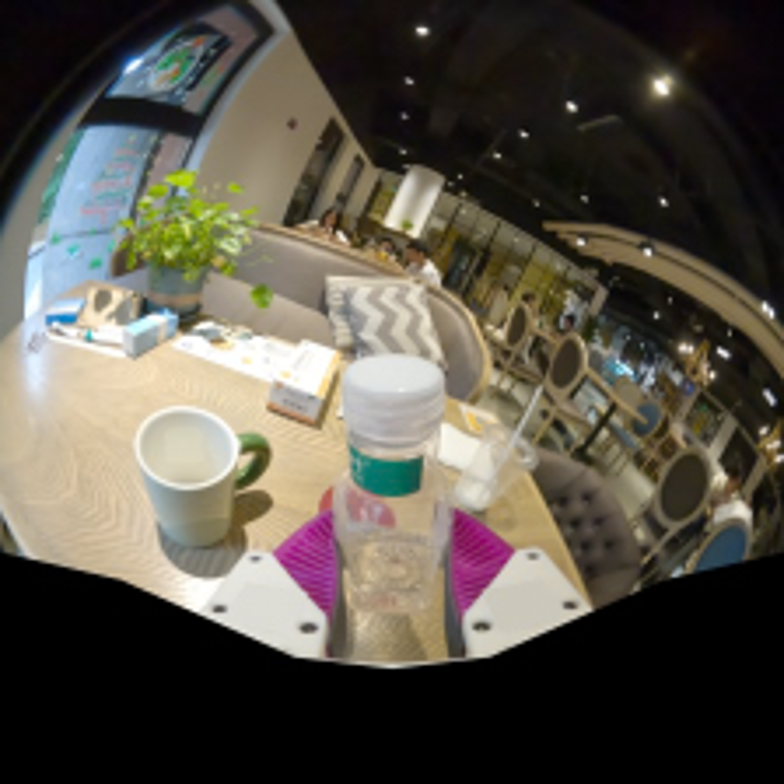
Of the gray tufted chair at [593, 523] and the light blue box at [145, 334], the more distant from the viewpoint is the gray tufted chair.
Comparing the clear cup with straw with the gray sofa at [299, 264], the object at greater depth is the gray sofa.
